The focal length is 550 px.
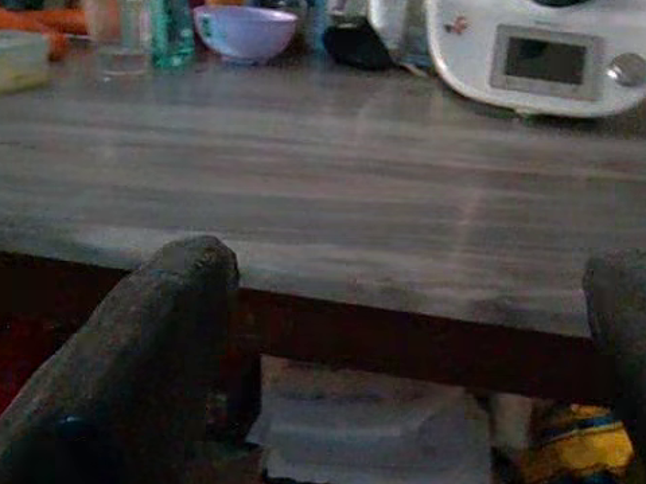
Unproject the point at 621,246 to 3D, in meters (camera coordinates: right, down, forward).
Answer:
(0.186, 0.003, 0.327)

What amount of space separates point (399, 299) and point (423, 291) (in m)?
0.01

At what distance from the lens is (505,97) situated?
0.59 metres

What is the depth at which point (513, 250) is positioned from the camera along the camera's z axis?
12.35 inches

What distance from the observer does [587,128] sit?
0.57 m

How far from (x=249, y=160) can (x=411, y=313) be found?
196 mm

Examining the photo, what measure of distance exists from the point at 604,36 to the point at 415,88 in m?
0.22

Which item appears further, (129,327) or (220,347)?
(220,347)

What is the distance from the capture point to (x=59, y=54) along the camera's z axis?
68.6cm

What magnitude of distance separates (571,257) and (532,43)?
378 mm

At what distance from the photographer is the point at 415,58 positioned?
808 millimetres

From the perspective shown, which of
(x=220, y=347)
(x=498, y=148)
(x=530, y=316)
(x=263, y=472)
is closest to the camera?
(x=220, y=347)

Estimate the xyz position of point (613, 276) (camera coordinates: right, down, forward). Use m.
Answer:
(0.050, 0.006, 0.090)

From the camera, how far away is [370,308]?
0.29 meters

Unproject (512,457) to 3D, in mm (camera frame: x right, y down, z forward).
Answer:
(305, 348, 856)

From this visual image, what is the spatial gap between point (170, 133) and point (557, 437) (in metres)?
0.70

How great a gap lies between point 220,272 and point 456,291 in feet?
0.66

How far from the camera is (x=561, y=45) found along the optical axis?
1.936 feet

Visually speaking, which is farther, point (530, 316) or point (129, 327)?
point (530, 316)

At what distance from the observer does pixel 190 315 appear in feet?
0.26

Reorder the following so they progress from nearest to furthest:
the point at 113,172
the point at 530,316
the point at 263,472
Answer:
the point at 530,316, the point at 113,172, the point at 263,472

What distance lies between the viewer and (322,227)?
12.85 inches

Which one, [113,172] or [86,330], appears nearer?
[86,330]
